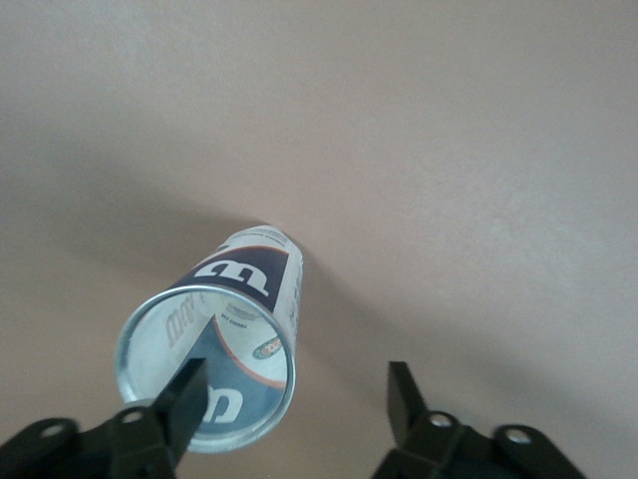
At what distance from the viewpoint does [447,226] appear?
36.1 cm

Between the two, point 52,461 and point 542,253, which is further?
point 542,253

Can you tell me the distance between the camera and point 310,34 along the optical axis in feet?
1.081

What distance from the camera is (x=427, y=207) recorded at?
0.357 m

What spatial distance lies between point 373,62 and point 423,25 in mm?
52

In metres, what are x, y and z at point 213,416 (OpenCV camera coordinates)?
(-0.050, 0.079, 0.176)

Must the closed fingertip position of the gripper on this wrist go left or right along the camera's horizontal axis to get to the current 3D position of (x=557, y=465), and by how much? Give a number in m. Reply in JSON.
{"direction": "right", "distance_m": 0.066}

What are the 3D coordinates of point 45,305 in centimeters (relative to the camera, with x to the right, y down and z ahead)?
(-26.5, 5.9, 36.7)

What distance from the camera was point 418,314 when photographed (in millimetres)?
376

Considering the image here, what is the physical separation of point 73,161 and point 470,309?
0.394 meters

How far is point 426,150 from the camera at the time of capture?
0.348m

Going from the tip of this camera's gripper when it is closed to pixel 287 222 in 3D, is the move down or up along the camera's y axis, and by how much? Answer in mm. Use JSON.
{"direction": "up", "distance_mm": 82}

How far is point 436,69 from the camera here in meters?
0.336

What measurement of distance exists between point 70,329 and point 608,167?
53.2 cm

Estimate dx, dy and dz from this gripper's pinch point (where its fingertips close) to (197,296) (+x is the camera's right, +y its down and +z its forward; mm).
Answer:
(-62, -31, 61)

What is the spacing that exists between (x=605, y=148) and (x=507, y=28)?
141 millimetres

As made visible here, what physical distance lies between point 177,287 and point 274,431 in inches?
11.20

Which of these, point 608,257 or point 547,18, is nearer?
point 547,18

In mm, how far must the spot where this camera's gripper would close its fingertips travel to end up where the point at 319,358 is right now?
224

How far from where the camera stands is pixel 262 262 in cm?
21.9

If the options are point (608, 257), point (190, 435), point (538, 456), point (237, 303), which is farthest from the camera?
point (608, 257)

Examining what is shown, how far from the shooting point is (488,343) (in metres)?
0.382

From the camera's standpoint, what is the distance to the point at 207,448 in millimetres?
162

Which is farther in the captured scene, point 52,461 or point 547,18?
point 547,18

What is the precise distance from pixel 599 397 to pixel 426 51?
1.263 ft

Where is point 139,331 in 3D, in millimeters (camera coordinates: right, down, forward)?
(-83, 40, 174)

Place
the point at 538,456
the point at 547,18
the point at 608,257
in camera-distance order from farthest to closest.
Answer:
the point at 608,257, the point at 547,18, the point at 538,456
